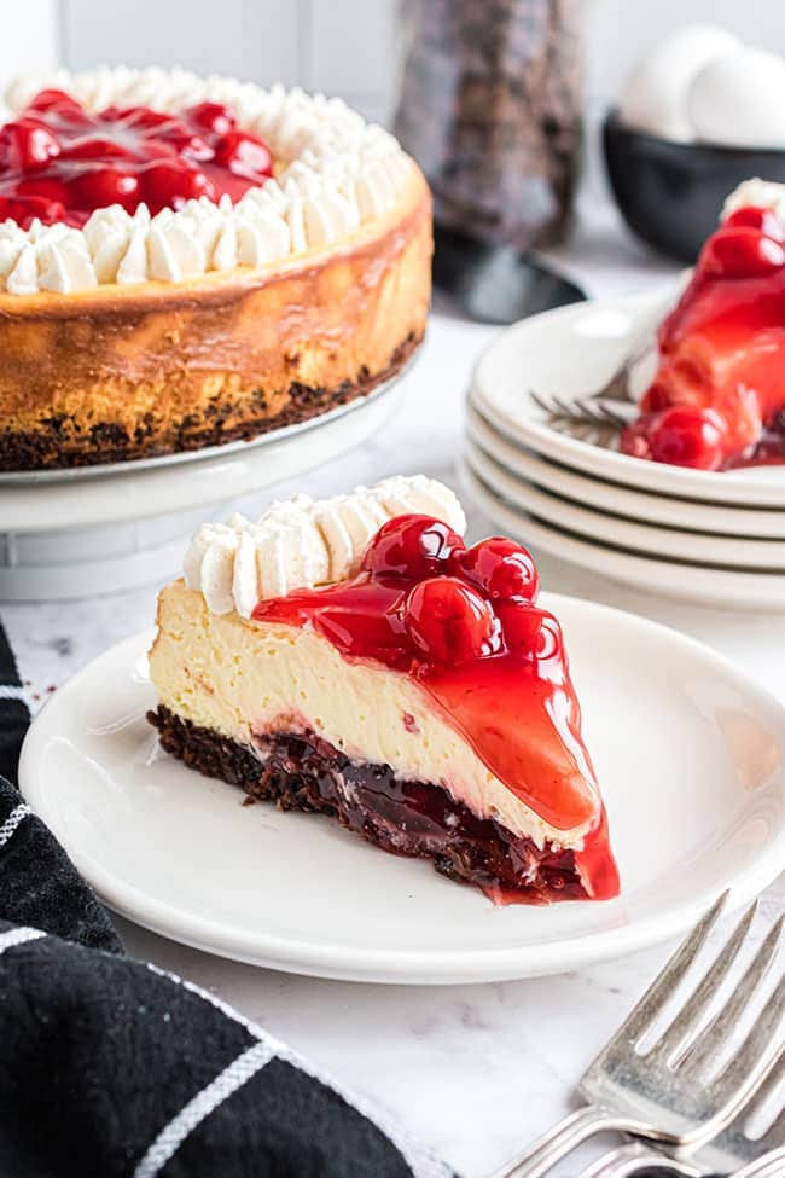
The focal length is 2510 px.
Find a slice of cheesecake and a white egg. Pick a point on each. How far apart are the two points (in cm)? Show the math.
Slice of cheesecake: pixel (385, 686), depth ≈ 55.3 cm
White egg: pixel (673, 79), depth ≈ 95.1 cm
Difference across the image ≈ 24.0 cm
Depth difference = 95.1 − 55.3 = 39.8 cm
Straight-line distance = √(difference across the image² + depth difference²) = √(24.0² + 39.8²) = 46.5 cm
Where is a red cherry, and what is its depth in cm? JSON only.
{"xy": [411, 547], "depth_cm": 56.0}
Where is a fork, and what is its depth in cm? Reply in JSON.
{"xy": [587, 408], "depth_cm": 72.9}
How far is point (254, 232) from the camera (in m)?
0.63
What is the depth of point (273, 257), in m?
0.64
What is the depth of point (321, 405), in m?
0.66
